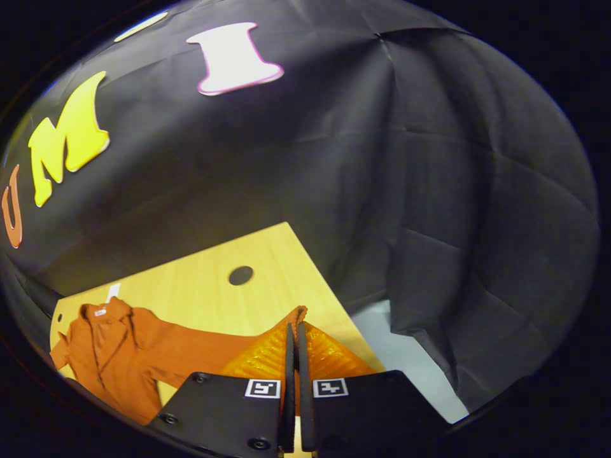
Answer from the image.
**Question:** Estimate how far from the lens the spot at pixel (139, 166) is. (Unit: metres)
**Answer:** 0.309 m

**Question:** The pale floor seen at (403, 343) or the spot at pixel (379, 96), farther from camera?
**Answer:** The pale floor seen at (403, 343)

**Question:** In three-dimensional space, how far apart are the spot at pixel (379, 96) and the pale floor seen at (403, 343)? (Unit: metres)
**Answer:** 1.057 m

